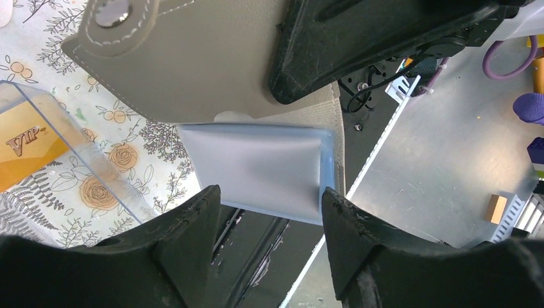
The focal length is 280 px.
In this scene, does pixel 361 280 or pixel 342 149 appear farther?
pixel 342 149

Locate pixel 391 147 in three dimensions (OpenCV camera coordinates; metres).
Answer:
(0.177, -0.014, 0.411)

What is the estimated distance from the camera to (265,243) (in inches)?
14.13

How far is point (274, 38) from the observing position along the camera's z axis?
108mm

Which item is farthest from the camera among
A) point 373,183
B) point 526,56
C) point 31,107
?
point 526,56

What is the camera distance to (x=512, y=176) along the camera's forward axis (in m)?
0.519

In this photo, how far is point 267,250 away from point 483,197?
0.417 metres

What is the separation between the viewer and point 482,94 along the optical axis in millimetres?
462

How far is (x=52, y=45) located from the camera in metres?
0.257

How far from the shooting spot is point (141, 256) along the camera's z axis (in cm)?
6.1

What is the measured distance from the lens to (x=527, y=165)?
530mm

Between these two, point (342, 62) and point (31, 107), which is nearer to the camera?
point (342, 62)

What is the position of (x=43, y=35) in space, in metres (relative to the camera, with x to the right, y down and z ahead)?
(-0.214, -0.113, 0.254)

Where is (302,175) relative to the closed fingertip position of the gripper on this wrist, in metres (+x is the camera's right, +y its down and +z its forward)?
(0.018, -0.009, 0.001)

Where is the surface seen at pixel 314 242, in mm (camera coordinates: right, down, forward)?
(57, 119, 382)

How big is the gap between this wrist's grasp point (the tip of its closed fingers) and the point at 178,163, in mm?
192

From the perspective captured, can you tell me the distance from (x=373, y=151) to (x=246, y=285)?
0.254 m

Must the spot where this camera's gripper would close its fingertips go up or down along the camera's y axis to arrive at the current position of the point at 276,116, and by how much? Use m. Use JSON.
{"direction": "up", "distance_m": 0.038}

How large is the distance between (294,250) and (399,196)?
0.615ft

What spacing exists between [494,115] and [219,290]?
21.03 inches

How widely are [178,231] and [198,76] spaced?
2.64 inches

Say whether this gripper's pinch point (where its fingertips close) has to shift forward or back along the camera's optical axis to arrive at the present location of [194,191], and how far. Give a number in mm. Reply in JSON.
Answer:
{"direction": "forward", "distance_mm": 171}

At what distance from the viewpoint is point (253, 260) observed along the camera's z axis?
35.6cm

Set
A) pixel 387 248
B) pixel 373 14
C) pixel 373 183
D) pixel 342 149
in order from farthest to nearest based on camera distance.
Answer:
pixel 373 183
pixel 342 149
pixel 373 14
pixel 387 248

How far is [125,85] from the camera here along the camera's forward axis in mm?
125

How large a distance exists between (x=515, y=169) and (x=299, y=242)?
0.458 m

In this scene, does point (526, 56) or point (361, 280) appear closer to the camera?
point (361, 280)
